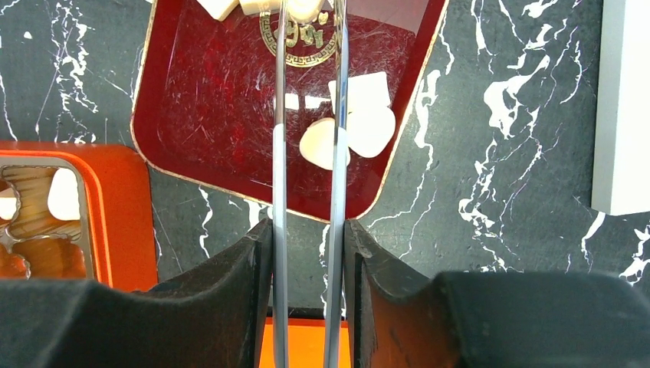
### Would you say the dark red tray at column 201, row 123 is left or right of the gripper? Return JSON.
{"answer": "left"}

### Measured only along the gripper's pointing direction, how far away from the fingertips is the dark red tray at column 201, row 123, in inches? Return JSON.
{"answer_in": 3.9}

